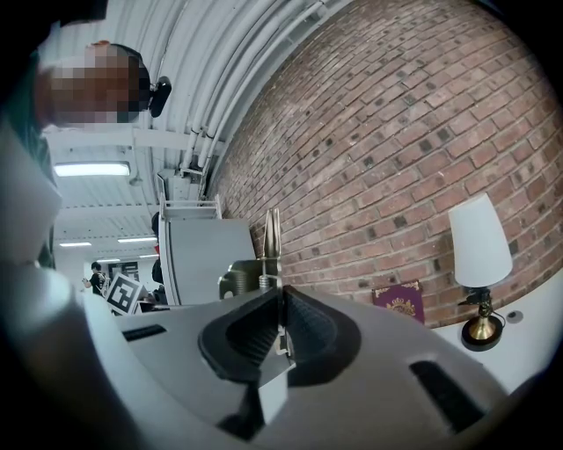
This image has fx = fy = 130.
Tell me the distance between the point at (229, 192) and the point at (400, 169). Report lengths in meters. about 1.410 meters
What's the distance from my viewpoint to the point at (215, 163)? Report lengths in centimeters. about 181.2 centimeters
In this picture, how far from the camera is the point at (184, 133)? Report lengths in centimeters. about 130.8 centimeters
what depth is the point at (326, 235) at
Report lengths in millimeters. about 554 millimeters
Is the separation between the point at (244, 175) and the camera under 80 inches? yes
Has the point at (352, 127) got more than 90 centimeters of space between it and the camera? no
